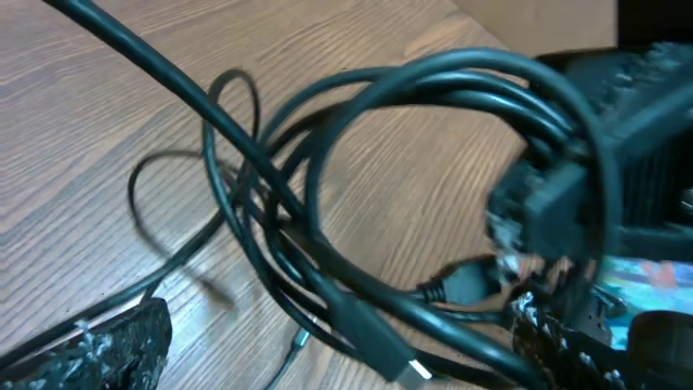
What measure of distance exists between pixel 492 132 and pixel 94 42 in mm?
537

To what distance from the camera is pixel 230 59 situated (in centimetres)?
43.1

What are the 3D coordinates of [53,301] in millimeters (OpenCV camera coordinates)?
(-221, 80, 262)

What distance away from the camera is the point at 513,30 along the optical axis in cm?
67.8

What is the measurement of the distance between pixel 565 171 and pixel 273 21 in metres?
0.493

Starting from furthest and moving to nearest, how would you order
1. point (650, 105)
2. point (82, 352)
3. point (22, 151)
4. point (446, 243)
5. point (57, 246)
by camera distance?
1. point (446, 243)
2. point (22, 151)
3. point (57, 246)
4. point (650, 105)
5. point (82, 352)

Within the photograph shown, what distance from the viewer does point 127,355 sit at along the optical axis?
0.076m

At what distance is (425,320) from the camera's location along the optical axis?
0.087 m

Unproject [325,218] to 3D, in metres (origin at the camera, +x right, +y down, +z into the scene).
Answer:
(-0.024, 0.024, 0.378)

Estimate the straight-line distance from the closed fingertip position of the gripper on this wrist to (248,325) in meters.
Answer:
0.238

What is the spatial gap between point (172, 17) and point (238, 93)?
132 millimetres

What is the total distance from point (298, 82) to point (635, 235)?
0.412m

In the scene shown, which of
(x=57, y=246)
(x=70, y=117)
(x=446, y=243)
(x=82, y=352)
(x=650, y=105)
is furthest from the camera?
(x=446, y=243)

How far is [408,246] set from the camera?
1.314ft

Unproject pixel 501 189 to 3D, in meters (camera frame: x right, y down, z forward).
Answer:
(0.041, -0.002, 0.093)

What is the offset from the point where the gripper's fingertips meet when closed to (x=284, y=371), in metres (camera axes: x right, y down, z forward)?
(-0.053, 0.115, 0.202)

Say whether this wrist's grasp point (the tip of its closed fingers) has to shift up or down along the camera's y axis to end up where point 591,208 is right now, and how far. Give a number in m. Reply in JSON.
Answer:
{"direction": "up", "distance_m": 0.030}

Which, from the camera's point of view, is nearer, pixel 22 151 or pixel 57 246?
pixel 57 246

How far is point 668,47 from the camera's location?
10.5cm

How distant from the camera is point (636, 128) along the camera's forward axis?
8.9 cm

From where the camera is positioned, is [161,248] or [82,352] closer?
[82,352]

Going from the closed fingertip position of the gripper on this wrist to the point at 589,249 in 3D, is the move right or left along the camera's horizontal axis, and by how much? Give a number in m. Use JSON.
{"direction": "right", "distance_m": 0.068}

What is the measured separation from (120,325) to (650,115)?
0.136 m

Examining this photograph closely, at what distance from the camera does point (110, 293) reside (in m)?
0.277

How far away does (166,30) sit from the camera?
0.415 m

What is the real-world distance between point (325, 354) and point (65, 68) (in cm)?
37.7

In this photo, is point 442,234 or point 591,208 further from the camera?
point 442,234
